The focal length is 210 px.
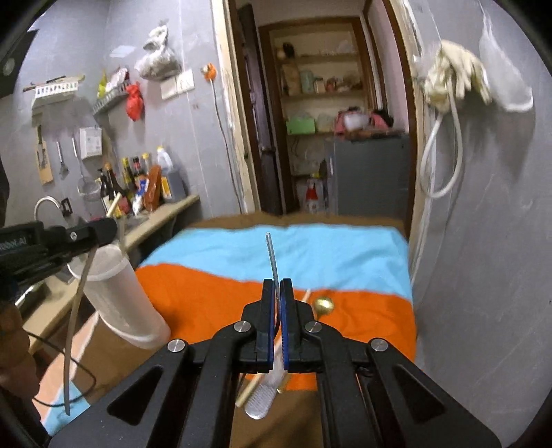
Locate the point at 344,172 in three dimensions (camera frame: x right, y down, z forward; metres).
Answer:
(0.372, -0.300, 1.052)

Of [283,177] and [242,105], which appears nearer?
[242,105]

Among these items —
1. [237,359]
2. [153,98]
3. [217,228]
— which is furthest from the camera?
[153,98]

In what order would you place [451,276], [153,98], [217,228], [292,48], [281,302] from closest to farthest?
[281,302] → [217,228] → [451,276] → [153,98] → [292,48]

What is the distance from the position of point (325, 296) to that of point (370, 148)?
3.155ft

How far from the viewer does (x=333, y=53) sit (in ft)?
4.588

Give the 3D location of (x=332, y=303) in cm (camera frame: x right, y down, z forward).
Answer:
(7.9, 10.0, 26.6)

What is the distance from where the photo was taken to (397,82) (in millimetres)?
987

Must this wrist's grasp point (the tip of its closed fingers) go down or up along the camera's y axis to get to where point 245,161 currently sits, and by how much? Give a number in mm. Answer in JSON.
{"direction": "up", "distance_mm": 301}

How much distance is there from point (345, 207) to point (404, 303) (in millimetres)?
945

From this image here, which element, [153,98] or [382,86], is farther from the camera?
[382,86]

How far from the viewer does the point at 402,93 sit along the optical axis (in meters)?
0.965

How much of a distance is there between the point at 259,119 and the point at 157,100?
773mm

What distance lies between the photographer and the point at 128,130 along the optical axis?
80.3cm

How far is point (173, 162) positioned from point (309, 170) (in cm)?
140.4

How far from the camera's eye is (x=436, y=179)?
2.009 ft

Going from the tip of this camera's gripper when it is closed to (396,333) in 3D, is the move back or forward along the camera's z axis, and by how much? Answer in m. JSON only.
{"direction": "forward", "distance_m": 0.075}

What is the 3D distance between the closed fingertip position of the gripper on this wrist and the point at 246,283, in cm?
20.9

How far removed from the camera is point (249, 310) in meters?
0.092

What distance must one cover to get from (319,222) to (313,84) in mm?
1792

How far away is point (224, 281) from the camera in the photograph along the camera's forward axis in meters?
0.336

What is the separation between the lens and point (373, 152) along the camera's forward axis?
3.196ft

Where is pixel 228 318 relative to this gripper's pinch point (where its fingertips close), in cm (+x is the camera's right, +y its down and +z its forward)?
(-6.4, 8.6, 13.8)

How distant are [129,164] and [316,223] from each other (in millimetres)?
984

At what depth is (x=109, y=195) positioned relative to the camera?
748 millimetres

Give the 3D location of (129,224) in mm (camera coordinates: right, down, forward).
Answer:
(-569, -18, 699)
